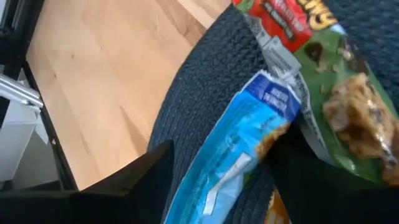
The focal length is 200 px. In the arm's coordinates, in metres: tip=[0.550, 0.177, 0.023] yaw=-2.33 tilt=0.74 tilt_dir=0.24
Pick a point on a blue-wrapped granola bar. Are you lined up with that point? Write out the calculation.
Blue-wrapped granola bar: at (240, 155)
Where the gripper would land if lowered vertically: (220, 147)
Offset right in the picture ≈ 0.017 m
Offset up in the picture ≈ 0.000 m
Picture right, in the arm's axes = (cos(yaw), sin(yaw)) = (cos(-2.33), sin(-2.33)) = (-0.688, -0.725)
Picture up, in the arm's axes = (-sin(yaw), cos(yaw)) = (0.725, -0.688)
Move = offset right · picture right + offset up · picture up = 0.017 · (-0.688, -0.725) + 0.000 · (0.725, -0.688) = (-0.012, -0.012) m
Goal = tip + move = (0.550, 0.177) + (-0.012, -0.012) = (0.538, 0.165) m
Length of the move = √((-0.012)² + (-0.012)²) = 0.017 m
Lined up (within 0.02 m)? 0.017 < 0.02, so yes
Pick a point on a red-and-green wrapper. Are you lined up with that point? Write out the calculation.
Red-and-green wrapper: at (281, 15)
Where the gripper would land if lowered vertically: (220, 147)
Offset right in the picture ≈ 0.034 m
Offset up in the picture ≈ 0.060 m
Picture right, in the arm's axes = (cos(yaw), sin(yaw)) = (cos(-2.33), sin(-2.33)) = (-0.688, -0.725)
Picture up, in the arm's axes = (-sin(yaw), cos(yaw)) = (0.725, -0.688)
Move = offset right · picture right + offset up · picture up = 0.034 · (-0.688, -0.725) + 0.060 · (0.725, -0.688) = (0.020, -0.066) m
Goal = tip + move = (0.550, 0.177) + (0.020, -0.066) = (0.570, 0.111) m
Length of the move = √(0.020² + (-0.066)²) = 0.069 m
Lined up (within 0.02 m)? 0.069 ≥ 0.02, so no
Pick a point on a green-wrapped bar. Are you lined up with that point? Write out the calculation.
Green-wrapped bar: at (339, 106)
Where the gripper would land if lowered vertically: (220, 147)
Offset right in the picture ≈ 0.054 m
Offset up in the picture ≈ 0.021 m
Picture right, in the arm's axes = (cos(yaw), sin(yaw)) = (cos(-2.33), sin(-2.33)) = (-0.688, -0.725)
Picture up, in the arm's axes = (-sin(yaw), cos(yaw)) = (0.725, -0.688)
Move = offset right · picture right + offset up · picture up = 0.054 · (-0.688, -0.725) + 0.021 · (0.725, -0.688) = (-0.022, -0.054) m
Goal = tip + move = (0.550, 0.177) + (-0.022, -0.054) = (0.528, 0.123) m
Length of the move = √((-0.022)² + (-0.054)²) = 0.058 m
Lined up (within 0.02 m)? 0.058 ≥ 0.02, so no
